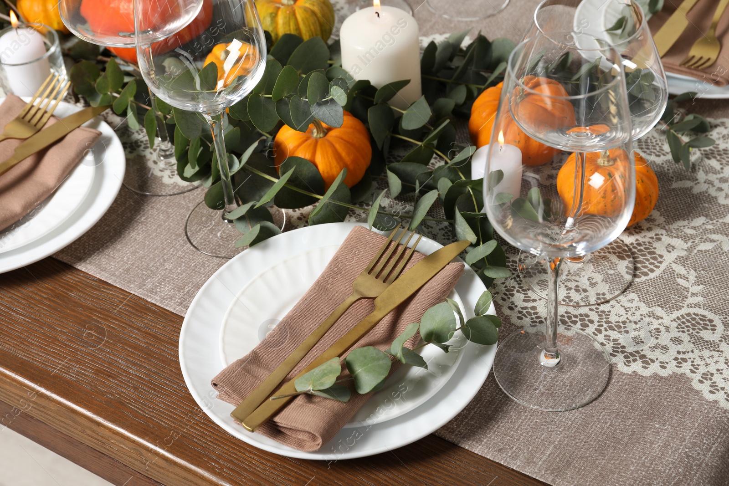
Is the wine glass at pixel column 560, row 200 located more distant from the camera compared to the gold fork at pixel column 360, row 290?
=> No
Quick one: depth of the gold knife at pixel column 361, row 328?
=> Around 69.2 cm
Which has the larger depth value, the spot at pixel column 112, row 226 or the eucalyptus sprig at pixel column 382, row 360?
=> The spot at pixel column 112, row 226
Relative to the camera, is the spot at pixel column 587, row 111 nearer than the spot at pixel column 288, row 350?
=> Yes
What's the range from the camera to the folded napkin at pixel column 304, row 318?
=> Around 71.4 cm
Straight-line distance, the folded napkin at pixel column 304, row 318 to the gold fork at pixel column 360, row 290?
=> Around 4.6 cm
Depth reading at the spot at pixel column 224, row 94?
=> Around 72.9 cm
